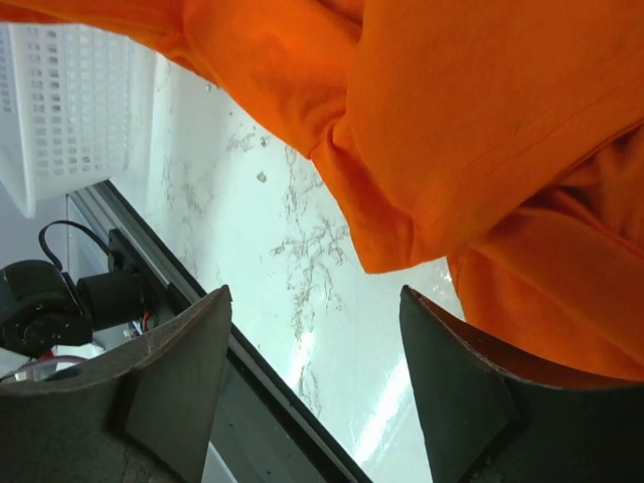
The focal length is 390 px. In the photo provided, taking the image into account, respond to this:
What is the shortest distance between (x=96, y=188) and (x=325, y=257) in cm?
44.4

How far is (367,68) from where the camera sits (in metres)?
0.158

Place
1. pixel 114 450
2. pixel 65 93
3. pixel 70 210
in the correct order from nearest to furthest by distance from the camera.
1. pixel 114 450
2. pixel 65 93
3. pixel 70 210

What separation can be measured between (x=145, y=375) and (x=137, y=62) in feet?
1.358

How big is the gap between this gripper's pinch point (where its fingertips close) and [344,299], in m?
0.104

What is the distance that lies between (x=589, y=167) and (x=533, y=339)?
0.083 meters

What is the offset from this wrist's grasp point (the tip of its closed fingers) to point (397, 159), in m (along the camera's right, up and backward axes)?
(0.032, 0.053, -0.003)

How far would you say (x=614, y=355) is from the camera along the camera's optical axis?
14.0cm

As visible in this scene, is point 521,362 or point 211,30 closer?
point 521,362

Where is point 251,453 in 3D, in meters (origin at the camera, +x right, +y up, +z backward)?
(-0.063, -0.193, -0.358)

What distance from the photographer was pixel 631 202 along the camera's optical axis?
0.357 ft

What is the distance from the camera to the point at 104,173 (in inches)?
17.32

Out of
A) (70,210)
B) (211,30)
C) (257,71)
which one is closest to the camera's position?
(257,71)

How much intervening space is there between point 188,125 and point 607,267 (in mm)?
328

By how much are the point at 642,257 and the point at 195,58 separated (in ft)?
0.967

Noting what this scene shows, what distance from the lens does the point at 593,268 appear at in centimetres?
12.0

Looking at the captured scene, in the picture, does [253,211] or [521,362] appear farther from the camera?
[253,211]

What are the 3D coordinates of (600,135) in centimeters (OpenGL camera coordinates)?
(8.0, 3.0, -11.1)

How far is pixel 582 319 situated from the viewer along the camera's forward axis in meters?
0.131

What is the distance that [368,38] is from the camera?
0.524 feet

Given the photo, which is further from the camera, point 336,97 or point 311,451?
point 311,451

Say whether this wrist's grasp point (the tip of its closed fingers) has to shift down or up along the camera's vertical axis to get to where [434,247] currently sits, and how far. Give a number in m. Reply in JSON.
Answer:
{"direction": "up", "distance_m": 0.019}

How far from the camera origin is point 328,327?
0.867 ft

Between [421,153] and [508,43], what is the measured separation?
1.79 inches

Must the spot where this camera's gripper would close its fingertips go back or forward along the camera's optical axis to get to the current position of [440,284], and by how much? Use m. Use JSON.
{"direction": "forward", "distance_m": 0.052}

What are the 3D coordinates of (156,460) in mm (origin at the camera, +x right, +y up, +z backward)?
(-34, -45, -80)

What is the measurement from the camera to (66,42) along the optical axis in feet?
1.139
